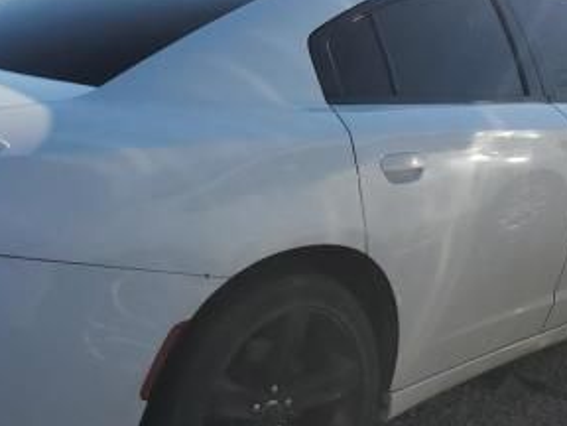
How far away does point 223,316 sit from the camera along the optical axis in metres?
2.33

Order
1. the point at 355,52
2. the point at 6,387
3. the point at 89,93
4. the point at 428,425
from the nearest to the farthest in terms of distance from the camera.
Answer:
the point at 6,387, the point at 89,93, the point at 355,52, the point at 428,425

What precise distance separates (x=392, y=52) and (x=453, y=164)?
14.5 inches

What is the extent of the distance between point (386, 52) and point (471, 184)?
44 cm

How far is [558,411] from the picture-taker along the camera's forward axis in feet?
12.0

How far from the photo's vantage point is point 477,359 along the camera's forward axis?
3.21m

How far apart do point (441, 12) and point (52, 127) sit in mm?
1422

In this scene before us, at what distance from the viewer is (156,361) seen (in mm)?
2227

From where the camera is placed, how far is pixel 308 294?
252 centimetres

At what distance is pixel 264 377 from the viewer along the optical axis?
253 cm

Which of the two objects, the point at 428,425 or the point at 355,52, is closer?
the point at 355,52

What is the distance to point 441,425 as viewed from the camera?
3.50 metres

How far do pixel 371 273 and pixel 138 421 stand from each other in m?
0.77

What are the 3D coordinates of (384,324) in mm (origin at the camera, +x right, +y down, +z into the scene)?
(277, 305, 2820)

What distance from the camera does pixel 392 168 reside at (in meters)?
2.69

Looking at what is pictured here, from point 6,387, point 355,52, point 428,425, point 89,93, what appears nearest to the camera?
point 6,387

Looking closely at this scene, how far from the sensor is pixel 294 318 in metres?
2.52

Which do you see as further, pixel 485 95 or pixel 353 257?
pixel 485 95

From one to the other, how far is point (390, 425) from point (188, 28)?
5.15 ft

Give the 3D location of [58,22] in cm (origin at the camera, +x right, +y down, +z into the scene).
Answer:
(-64, -54, 289)

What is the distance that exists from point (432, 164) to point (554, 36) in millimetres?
1006

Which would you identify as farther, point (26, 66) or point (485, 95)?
point (485, 95)

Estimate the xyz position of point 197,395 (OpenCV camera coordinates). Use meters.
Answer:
(-0.19, 0.41, 2.31)
